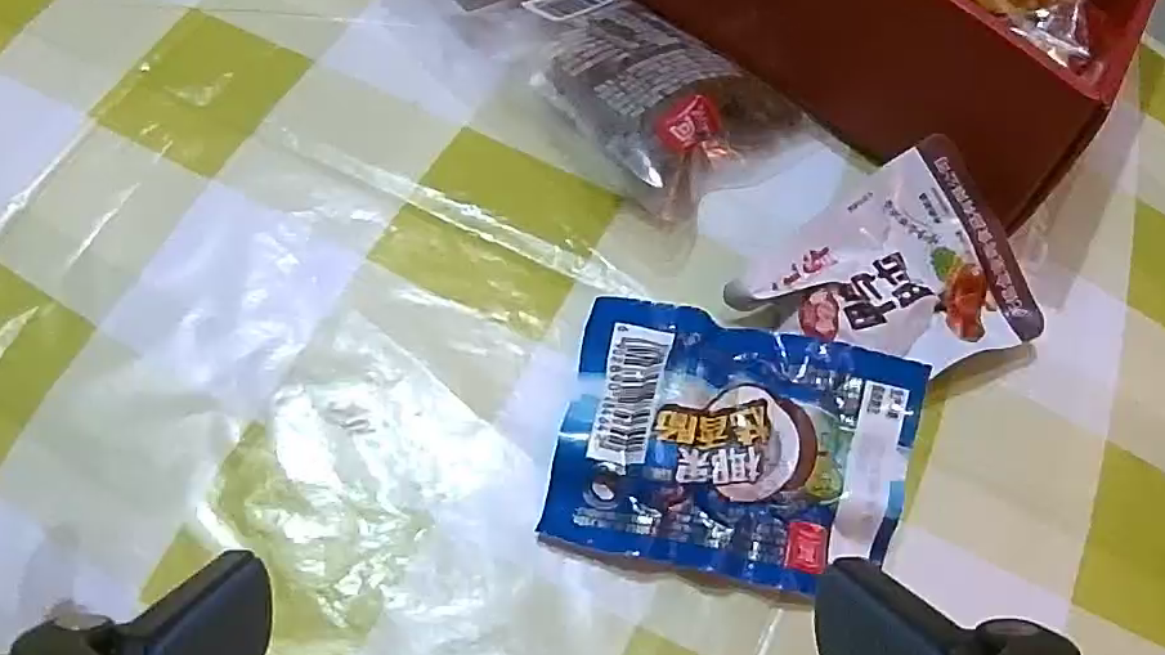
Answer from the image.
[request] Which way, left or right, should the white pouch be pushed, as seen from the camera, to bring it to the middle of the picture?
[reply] left
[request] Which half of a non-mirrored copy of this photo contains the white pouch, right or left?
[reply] right
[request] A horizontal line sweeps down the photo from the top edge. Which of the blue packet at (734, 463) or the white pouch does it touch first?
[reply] the white pouch
